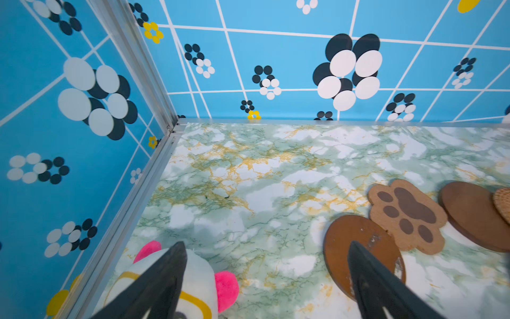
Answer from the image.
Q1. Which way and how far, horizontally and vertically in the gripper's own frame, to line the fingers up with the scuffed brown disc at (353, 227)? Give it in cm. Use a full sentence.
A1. The alignment correction needed for the scuffed brown disc at (353, 227) in the gripper's own frame is 14.4 cm to the right and 14.6 cm down.

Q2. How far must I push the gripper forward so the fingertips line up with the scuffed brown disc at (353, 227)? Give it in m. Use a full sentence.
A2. Measured along the approach axis, the fingertips are short of the scuffed brown disc at (353, 227) by 0.141 m.

